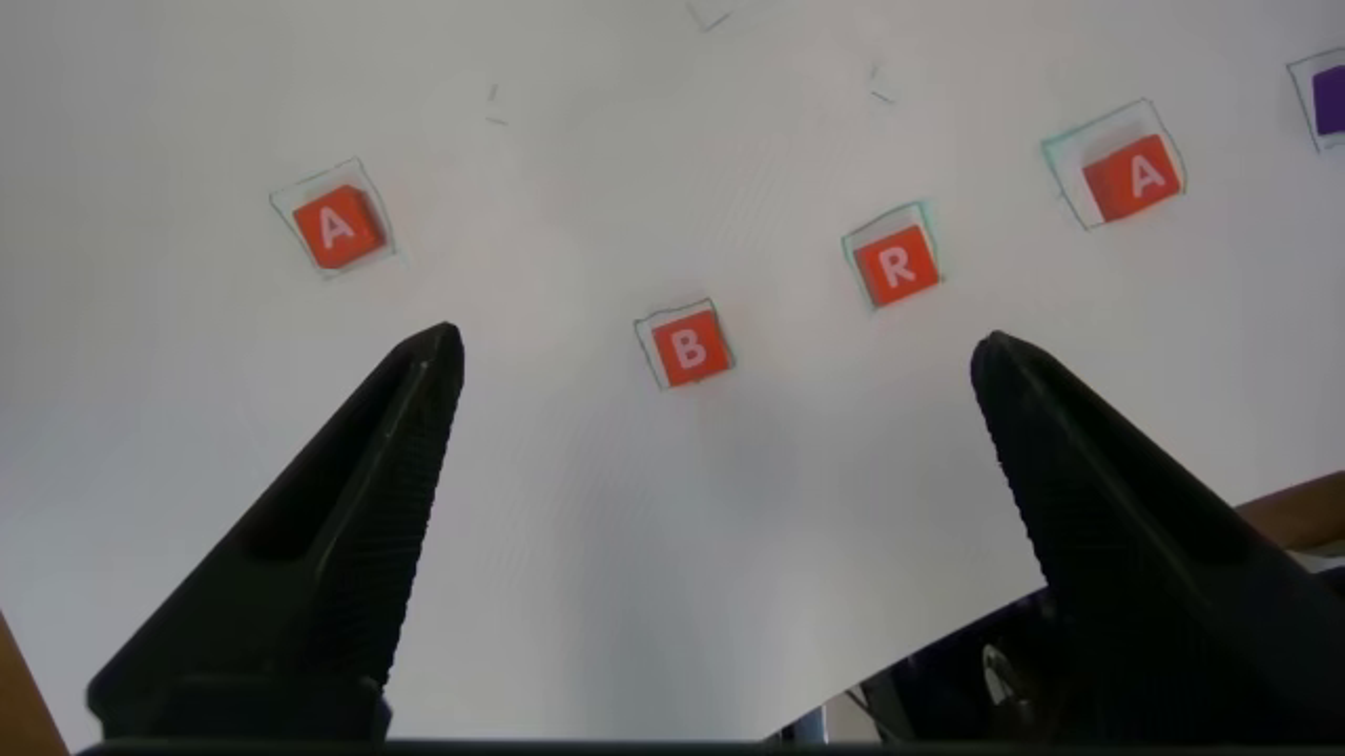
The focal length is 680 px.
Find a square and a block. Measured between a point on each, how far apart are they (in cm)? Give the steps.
Square: pixel (1123, 137), depth ≈ 32.6 cm
Block: pixel (1131, 177), depth ≈ 31.3 cm
Difference across the image ≈ 2.4 cm
Depth difference = 32.6 - 31.3 = 1.3 cm
Distance = √(difference across the image² + depth difference²) = √(2.4² + 1.3²) = 2.7 cm
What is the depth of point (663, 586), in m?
0.343
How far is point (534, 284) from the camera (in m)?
0.333
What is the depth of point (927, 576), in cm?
34.3
